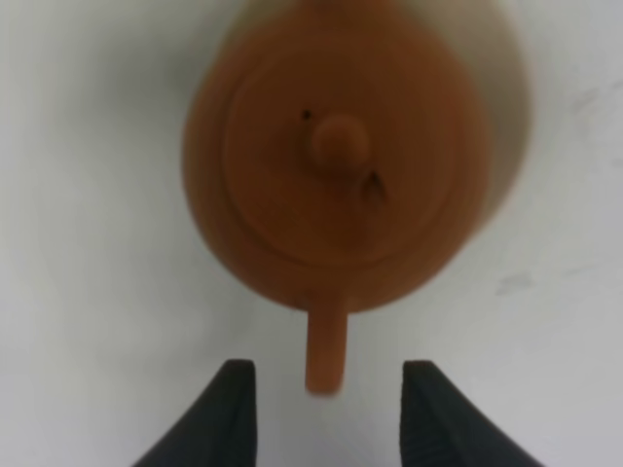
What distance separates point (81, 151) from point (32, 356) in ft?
0.269

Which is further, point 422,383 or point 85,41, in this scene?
point 85,41

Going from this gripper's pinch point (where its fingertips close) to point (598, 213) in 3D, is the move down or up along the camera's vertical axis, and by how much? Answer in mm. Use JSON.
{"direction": "up", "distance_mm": 38}

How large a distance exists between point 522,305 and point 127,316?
0.148 metres

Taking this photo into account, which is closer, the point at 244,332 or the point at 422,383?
the point at 422,383

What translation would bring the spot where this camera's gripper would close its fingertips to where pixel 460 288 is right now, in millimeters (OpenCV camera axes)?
(50, -11, 93)

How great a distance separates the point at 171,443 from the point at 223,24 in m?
0.162

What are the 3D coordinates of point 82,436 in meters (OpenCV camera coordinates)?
(-0.091, 0.078, 0.233)

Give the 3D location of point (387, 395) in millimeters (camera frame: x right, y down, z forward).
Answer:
(27, 60, 223)

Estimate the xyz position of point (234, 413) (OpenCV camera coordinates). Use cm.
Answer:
(-1.3, 2.9, 9.6)

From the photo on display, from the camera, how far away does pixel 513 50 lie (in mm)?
205

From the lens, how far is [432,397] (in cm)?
10.1

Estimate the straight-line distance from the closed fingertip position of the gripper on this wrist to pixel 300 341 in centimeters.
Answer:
10.1

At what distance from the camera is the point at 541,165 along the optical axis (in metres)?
0.209

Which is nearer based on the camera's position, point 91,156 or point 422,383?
point 422,383

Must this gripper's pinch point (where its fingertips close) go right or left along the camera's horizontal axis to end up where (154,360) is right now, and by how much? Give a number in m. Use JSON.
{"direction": "left", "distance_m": 0.066}

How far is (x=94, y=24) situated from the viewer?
212 mm

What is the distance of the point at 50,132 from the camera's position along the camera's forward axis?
0.720ft

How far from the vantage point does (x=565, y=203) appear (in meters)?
0.211

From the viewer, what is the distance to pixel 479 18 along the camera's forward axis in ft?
0.669

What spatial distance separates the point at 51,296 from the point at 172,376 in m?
0.056

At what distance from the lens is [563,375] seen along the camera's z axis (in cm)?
21.9

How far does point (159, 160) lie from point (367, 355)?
0.349ft

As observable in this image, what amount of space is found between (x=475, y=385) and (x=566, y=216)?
0.070m

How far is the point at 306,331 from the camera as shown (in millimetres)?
223
